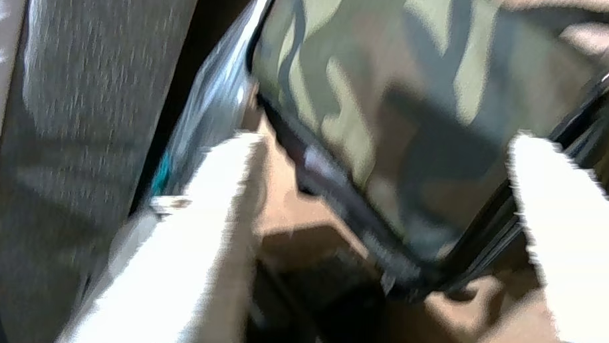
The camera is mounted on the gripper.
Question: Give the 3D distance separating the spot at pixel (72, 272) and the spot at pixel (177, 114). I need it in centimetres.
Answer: ~37.2 centimetres.

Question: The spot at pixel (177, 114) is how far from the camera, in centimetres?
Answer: ~83.3 centimetres.

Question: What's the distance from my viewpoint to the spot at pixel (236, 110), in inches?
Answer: ~31.0 inches.

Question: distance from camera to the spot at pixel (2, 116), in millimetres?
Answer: ~671 millimetres.

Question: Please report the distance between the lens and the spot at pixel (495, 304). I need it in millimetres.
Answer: ~437 millimetres.

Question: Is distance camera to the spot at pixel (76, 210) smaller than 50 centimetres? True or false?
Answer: False.

